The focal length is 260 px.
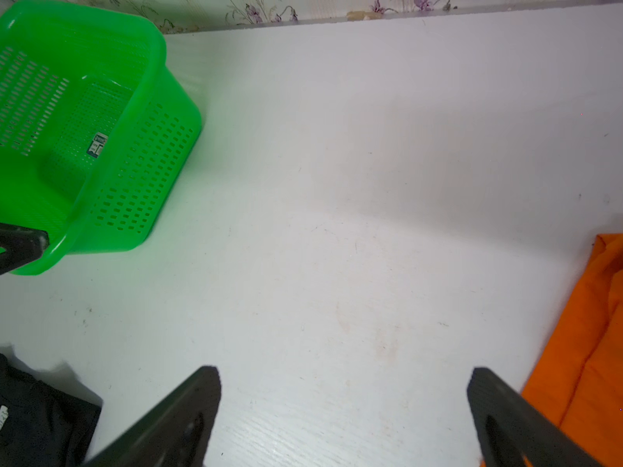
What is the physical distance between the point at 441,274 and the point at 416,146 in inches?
4.66

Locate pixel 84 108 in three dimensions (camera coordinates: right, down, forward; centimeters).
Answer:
(-37.1, -19.2, 47.3)

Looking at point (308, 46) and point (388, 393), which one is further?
point (308, 46)

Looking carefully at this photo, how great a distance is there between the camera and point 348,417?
0.223 m

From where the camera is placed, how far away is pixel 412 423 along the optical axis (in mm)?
203

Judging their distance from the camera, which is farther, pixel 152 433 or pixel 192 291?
pixel 192 291

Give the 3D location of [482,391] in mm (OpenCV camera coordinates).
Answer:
(58, 50, 83)

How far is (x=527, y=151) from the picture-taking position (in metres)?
0.210

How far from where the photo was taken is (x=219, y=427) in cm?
26.7

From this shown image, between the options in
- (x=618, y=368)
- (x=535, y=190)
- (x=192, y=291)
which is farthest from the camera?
(x=192, y=291)

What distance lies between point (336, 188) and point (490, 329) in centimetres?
18.1

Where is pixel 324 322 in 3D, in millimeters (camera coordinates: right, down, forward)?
(14, 78, 247)

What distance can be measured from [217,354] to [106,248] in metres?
0.165

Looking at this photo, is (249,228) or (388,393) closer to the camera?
(388,393)

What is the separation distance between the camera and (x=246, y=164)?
0.323 m

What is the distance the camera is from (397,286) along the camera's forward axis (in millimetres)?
229

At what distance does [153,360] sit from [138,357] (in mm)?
24

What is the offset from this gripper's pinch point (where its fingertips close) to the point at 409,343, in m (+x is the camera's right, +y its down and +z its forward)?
(0.073, 0.037, 0.121)

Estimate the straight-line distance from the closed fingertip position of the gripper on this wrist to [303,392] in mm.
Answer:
171

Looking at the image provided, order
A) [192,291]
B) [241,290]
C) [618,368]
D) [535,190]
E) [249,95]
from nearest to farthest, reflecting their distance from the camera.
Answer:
1. [618,368]
2. [535,190]
3. [241,290]
4. [192,291]
5. [249,95]

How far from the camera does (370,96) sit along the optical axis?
281 millimetres

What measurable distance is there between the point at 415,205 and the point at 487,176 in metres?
0.066

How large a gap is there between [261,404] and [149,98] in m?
0.291

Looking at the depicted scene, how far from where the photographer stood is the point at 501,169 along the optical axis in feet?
0.706

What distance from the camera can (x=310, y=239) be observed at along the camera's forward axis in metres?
0.271

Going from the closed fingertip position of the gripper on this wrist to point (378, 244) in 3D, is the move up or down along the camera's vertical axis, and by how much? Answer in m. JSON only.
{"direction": "up", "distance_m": 0.040}

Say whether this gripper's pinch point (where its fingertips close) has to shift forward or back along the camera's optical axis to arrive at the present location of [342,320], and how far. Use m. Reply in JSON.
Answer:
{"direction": "forward", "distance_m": 0.147}
